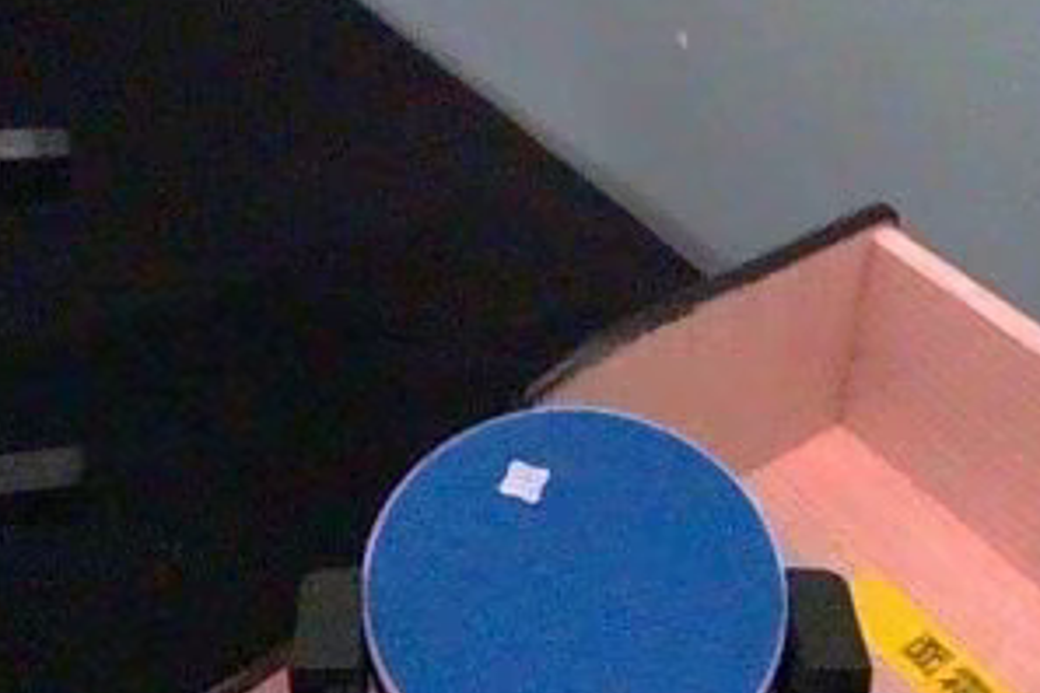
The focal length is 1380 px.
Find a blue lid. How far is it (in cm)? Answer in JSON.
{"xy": [569, 572], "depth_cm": 15.5}
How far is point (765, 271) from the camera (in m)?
0.267
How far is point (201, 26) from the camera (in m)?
0.638
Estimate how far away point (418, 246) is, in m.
0.503
